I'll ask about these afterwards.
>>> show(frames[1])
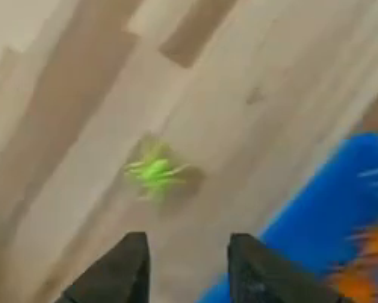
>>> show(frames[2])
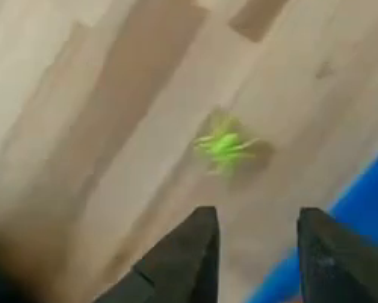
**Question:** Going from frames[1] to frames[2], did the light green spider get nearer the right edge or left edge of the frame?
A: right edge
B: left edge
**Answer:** A

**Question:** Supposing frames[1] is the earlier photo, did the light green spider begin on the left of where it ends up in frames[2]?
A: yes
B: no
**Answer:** A

